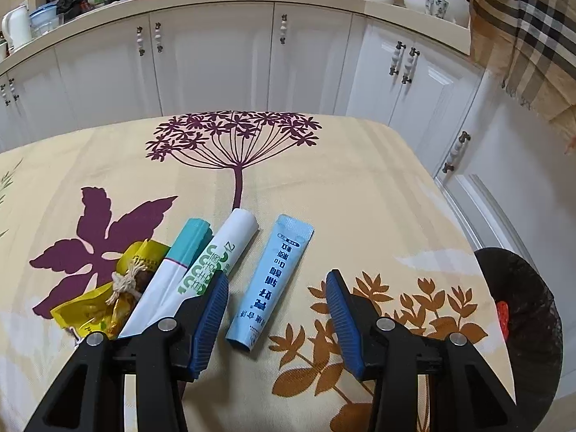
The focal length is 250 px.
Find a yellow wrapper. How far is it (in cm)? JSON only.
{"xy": [86, 314], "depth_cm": 9.6}
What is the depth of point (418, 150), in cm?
61.7
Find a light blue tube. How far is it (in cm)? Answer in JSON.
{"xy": [291, 235], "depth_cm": 14.7}
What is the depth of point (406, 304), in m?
0.128
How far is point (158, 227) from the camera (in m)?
0.155
